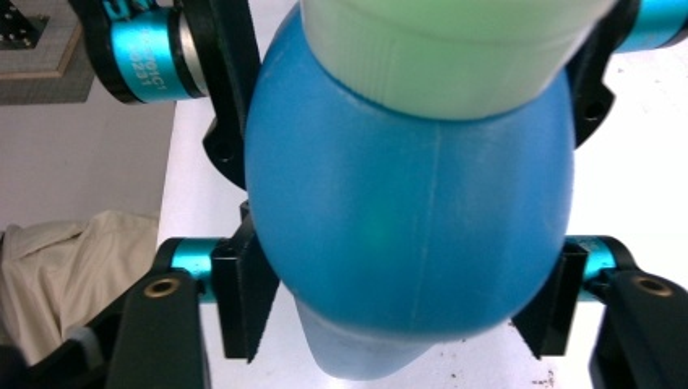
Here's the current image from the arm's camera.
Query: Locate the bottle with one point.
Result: <406, 213>
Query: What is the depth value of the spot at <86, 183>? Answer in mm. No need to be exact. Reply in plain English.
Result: The depth is 1094 mm.
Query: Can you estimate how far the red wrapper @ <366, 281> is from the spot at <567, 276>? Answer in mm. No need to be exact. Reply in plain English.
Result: No red wrapper in view, so I can't say.
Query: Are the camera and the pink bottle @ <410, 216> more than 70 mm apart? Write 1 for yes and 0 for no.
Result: I can't see the pink bottle here.
